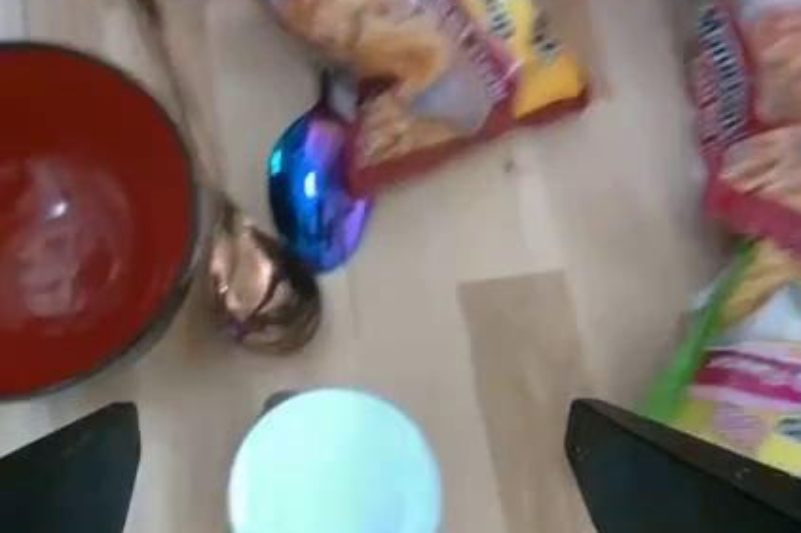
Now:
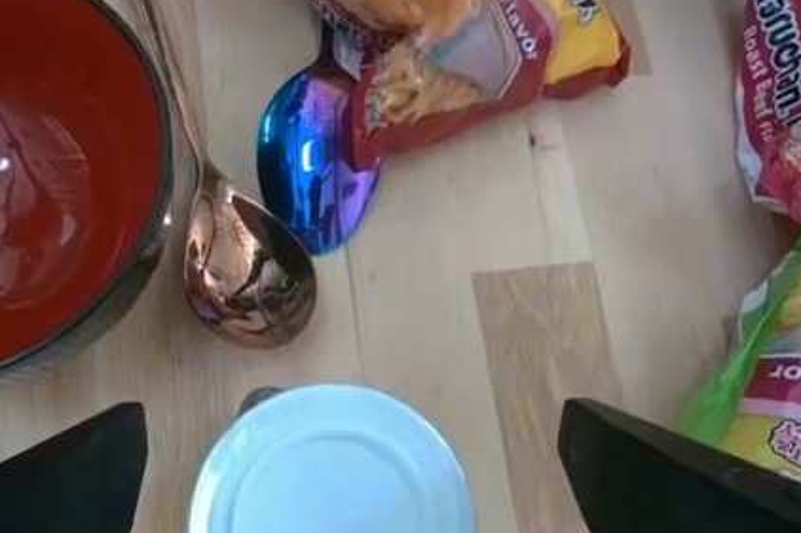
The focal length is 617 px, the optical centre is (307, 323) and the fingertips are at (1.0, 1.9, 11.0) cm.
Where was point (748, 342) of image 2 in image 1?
[696, 336]
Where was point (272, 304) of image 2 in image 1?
[285, 319]
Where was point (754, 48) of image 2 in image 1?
[701, 76]
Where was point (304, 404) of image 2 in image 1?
[314, 408]
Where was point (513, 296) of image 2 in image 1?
[494, 303]
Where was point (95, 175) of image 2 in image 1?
[135, 219]
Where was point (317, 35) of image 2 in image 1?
[316, 81]
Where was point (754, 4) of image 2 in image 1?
[700, 37]
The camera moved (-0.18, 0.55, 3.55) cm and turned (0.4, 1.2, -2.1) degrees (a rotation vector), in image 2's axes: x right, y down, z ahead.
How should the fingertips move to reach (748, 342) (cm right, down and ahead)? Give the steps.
In image 1: (696, 336)
Lens distortion: small
Without the rotation = (696, 336) rotated by (-0.4, -1.2, 2.1) degrees = (677, 354)
Shift in x = 677 - 748 = -71 px
Pixels from centre = 677 - 307 = 370 px
Depth = (focal length * move right - pixels from centre * move ahead) / shift = (617 * (-0.18) - 370 * 3.55) / (-71) = (-111.06 - 1313.5) / (-71) = -1424.56 / (-71) = 20.1 cm
Right of the camera ≈ 14.6 cm
Down from the camera ≈ 0.6 cm
From the fingertips = (right, down, depth) - fingertips = (14.6, 0.6, 20.1) - (1.0, 1.9, 11.0) = (13.6, -1.3, 9.1) cm
Would closing now pinch that exact spot? no
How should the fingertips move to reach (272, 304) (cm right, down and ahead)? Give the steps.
In image 1: (285, 319)
Lens distortion: small
Without the rotation = (285, 319) rotated by (-0.4, -1.2, 2.1) degrees = (272, 322)
Shift in y = 322 - 304 = 18 px
Pixels from centre = 322 - 323 = -1 px
Depth = (focal length * move down - pixels from centre * move ahead) / shift = (617 * 0.55 - (-1) * 3.55) / 18 = (339.35 - (-3.55)) / 18 = 342.9 / 18 = 19.0 cm
Right of the camera = (x - centre x) * depth / focal length = (272 - 307) * 19.0 / 617 = -1.1 cm
Down from the camera = (y - centre y) * depth / focal length = (304 - 323) * 19.0 / 617 = -0.6 cm
From the fingertips = (right, down, depth) - fingertips = (-1.1, -0.6, 19.0) - (1.0, 1.9, 11.0) = (-2.1, -2.5, 8.0) cm
Would closing now pinch that exact spot? no
